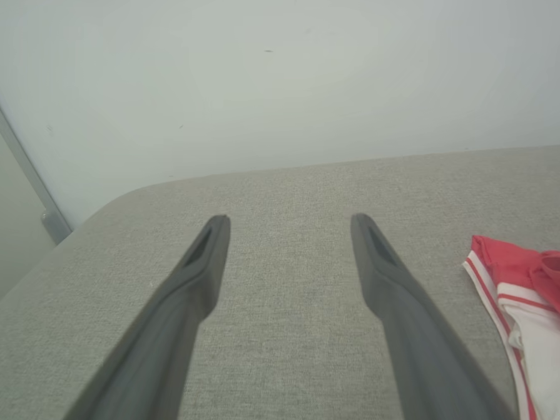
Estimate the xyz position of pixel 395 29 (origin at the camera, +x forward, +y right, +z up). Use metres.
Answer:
(0.504, 0.201, 0.316)

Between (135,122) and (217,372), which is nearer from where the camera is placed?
(217,372)

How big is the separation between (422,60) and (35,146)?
88.6cm

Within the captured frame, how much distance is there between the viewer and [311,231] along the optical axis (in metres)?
0.32

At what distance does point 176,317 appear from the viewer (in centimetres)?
7.1

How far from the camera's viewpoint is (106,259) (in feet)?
1.17

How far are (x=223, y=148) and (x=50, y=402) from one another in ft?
1.76

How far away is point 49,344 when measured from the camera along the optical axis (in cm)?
26.5

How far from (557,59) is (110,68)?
84.9 centimetres

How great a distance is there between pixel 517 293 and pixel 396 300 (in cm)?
17.6

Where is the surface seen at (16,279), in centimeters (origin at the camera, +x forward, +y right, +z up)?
(74.1, -61.8, -16.3)

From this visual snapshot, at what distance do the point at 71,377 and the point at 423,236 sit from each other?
311 millimetres

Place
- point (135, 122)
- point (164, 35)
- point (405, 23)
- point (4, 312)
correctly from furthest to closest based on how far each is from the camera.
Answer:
point (135, 122) → point (164, 35) → point (405, 23) → point (4, 312)

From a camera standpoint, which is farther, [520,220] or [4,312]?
[4,312]

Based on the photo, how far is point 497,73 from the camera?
1.686 feet

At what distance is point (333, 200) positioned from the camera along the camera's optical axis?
36.5 cm

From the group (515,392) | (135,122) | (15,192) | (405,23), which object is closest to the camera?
(515,392)

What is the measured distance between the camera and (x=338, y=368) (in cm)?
19.9

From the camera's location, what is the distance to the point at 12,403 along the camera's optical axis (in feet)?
0.74

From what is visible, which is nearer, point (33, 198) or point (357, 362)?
point (357, 362)

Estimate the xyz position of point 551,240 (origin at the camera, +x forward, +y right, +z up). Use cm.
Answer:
(24.5, 23.8, -2.7)

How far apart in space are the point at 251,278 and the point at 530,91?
619 millimetres

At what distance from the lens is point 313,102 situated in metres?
0.59
